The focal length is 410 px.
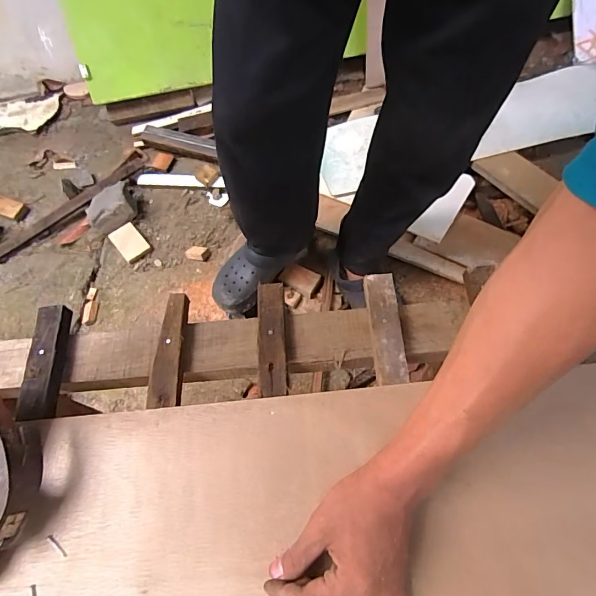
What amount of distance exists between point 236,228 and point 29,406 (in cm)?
85.0

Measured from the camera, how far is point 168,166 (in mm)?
1326

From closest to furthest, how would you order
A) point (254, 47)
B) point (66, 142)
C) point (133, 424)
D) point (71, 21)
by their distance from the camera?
point (133, 424) < point (254, 47) < point (71, 21) < point (66, 142)

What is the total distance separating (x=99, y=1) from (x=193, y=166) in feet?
2.00

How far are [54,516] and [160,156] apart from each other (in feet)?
3.87

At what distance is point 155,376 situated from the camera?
44.1 centimetres

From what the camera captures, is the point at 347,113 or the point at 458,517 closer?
the point at 458,517

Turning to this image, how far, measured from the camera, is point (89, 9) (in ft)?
4.32

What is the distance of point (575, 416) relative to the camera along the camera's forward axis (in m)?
0.39

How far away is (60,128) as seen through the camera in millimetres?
1489

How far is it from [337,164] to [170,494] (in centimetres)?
101.2

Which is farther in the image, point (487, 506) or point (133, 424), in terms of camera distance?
point (133, 424)

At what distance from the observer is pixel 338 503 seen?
31.4 cm

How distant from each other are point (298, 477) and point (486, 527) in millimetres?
169

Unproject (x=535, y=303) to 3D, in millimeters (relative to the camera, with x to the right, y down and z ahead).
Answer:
(139, 3, 238)

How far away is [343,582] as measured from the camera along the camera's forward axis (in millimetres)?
281

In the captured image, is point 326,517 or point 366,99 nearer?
point 326,517

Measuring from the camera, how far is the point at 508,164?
1.14 meters

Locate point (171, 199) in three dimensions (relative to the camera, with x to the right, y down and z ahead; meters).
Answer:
(-0.398, -0.311, 1.283)

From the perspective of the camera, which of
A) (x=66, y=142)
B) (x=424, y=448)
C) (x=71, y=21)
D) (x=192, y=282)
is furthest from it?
(x=66, y=142)

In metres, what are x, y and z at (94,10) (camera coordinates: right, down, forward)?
(-0.659, -0.932, 1.319)

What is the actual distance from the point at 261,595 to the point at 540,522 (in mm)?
247

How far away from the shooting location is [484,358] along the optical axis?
0.26m
